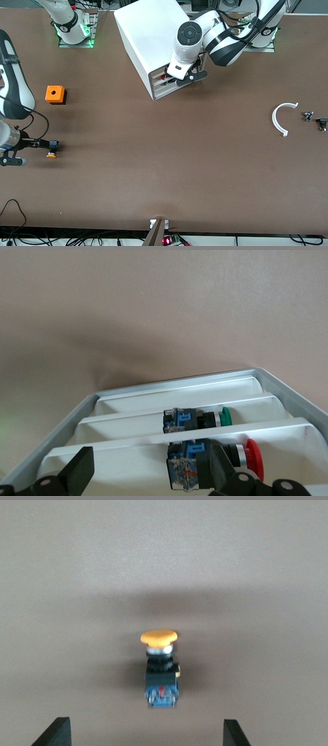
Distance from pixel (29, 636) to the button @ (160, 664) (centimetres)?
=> 15.2 cm.
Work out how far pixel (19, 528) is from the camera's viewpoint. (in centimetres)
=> 27.6 cm.
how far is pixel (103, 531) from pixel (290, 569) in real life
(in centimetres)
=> 20.0 cm.
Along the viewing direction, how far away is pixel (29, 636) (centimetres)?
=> 29.5 cm.
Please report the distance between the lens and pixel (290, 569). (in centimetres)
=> 27.7 cm.
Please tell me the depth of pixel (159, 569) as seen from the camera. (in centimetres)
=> 28.0 cm.
